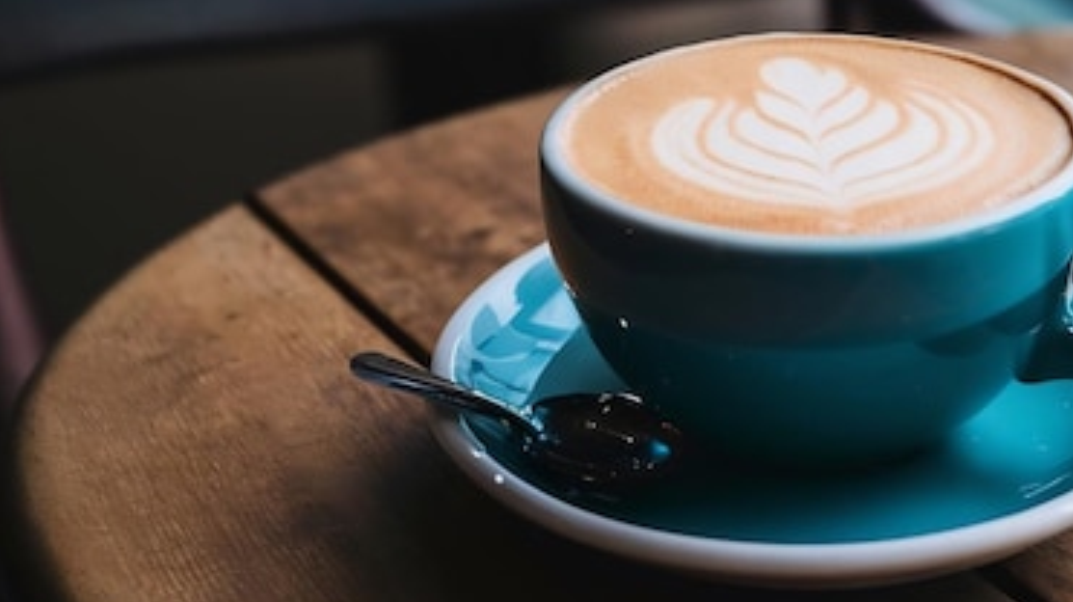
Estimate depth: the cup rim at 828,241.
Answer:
59.9cm
